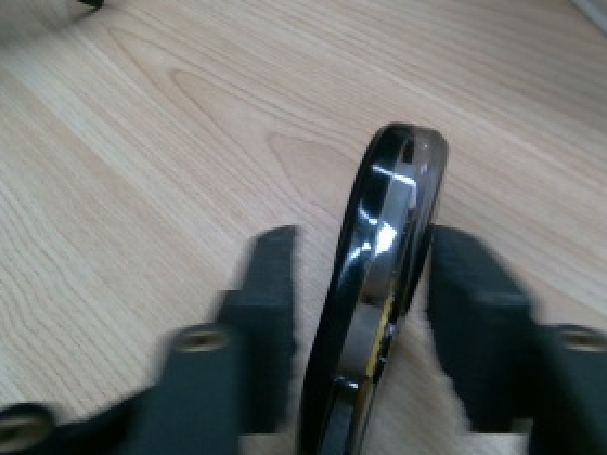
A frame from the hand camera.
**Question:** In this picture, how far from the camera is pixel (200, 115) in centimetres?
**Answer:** 18.0 cm

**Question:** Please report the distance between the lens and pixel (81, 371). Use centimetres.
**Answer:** 12.8 cm

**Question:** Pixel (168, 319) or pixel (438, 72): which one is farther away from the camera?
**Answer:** Pixel (438, 72)

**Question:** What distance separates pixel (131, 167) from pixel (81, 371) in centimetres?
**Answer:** 7.2 cm

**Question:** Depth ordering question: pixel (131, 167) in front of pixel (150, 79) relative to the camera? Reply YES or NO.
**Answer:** YES

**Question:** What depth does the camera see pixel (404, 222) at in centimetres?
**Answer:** 8.4 cm

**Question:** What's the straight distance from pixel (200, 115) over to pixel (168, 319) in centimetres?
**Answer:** 8.2 cm

